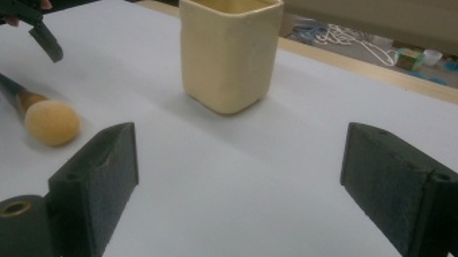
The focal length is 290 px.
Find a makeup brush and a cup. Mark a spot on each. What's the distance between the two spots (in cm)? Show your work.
Makeup brush: pixel (51, 116), depth ≈ 26.2 cm
Cup: pixel (231, 15), depth ≈ 24.6 cm
Difference across the image ≈ 18.1 cm
Depth difference = 26.2 - 24.6 = 1.6 cm
Distance = √(difference across the image² + depth difference²) = √(18.1² + 1.6²) = 18.2 cm
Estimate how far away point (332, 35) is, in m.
2.24
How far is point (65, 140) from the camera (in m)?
0.27
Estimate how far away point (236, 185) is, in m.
0.24
